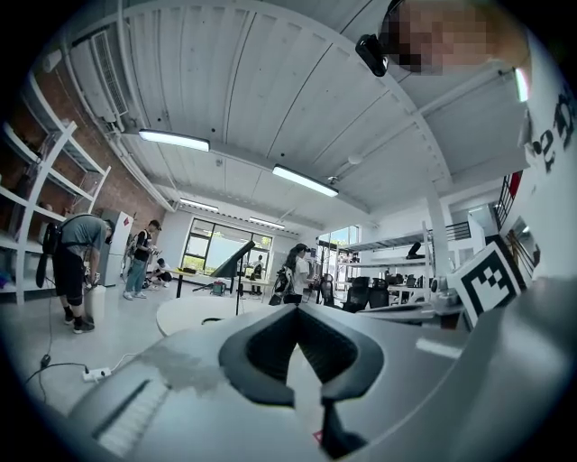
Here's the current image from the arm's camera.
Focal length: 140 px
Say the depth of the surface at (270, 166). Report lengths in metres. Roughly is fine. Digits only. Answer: 1.9
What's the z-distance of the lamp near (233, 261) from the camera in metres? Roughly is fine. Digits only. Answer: 0.6
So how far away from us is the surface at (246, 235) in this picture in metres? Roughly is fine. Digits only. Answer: 4.7
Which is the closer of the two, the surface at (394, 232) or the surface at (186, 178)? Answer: surface at (186, 178)
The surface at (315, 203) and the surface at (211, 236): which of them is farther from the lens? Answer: surface at (211, 236)
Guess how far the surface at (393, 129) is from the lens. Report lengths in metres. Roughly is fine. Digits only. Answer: 1.1
